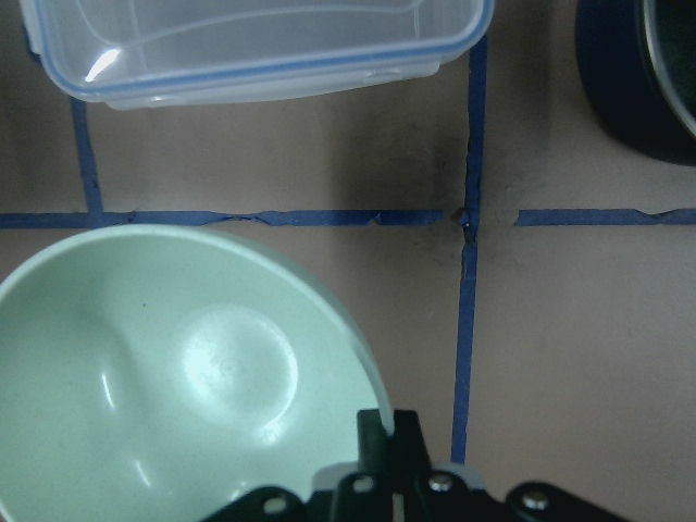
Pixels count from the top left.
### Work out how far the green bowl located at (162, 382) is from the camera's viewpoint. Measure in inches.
It's about 8.1 inches away.

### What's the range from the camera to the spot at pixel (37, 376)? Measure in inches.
6.9 inches from the camera.

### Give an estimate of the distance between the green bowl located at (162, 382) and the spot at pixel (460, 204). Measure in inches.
Approximately 7.8 inches.

